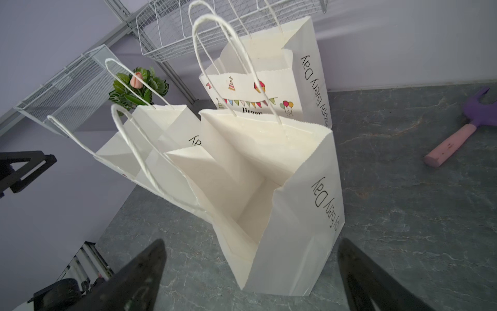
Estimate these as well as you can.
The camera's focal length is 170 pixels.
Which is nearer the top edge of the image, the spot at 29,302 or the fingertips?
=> The fingertips.
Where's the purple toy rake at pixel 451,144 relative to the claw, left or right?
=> Right.
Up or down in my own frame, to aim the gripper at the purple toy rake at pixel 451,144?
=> Down.
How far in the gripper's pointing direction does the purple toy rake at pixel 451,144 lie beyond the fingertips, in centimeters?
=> 23.7 centimeters.
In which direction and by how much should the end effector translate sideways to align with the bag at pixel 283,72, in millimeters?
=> Right: 45 millimeters.
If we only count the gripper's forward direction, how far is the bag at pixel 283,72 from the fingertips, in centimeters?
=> 20.1 centimeters.
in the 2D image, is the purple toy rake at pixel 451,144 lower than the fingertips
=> No.
